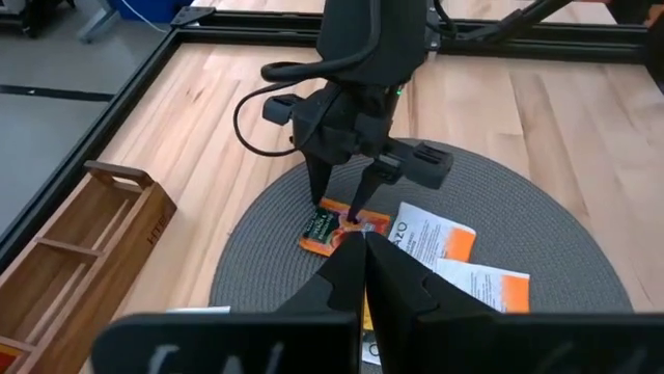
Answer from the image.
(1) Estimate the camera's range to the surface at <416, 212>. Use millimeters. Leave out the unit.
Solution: 348
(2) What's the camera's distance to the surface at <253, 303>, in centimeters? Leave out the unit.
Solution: 30.2
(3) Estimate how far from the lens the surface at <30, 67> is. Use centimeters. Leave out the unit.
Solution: 204.1
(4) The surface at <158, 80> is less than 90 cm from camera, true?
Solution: yes
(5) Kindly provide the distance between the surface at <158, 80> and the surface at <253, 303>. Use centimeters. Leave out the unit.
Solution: 38.9
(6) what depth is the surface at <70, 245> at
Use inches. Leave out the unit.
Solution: 11.5
